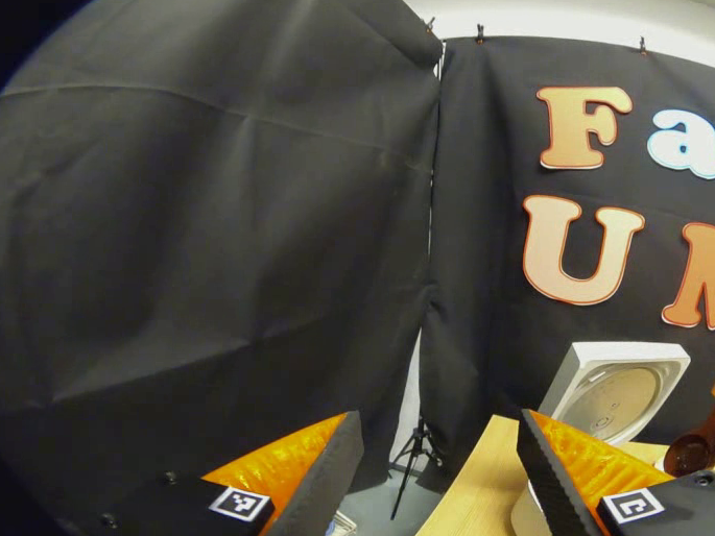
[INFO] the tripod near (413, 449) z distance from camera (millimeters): 1291
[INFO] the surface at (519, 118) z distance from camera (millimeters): 925
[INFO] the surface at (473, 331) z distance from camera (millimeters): 1112
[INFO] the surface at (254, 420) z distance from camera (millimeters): 561
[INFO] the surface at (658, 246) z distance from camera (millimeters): 640
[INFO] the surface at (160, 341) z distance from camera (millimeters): 404
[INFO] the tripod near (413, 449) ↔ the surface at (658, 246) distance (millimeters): 1349
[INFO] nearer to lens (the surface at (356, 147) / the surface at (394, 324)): surface at (356, 147)
